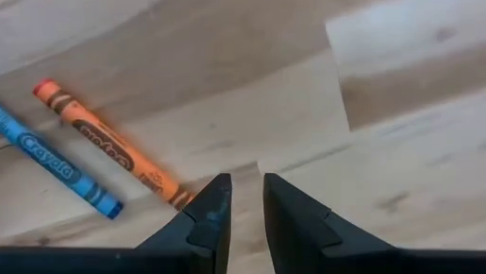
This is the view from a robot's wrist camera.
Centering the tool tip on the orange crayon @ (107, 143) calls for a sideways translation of 2.2 inches left.
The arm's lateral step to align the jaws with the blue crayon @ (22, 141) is 3.6 inches left.
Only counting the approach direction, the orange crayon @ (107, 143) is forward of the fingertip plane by 0.7 inches.
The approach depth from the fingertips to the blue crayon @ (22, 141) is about 0.7 inches.
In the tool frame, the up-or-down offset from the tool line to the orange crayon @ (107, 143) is 0.4 inches up.
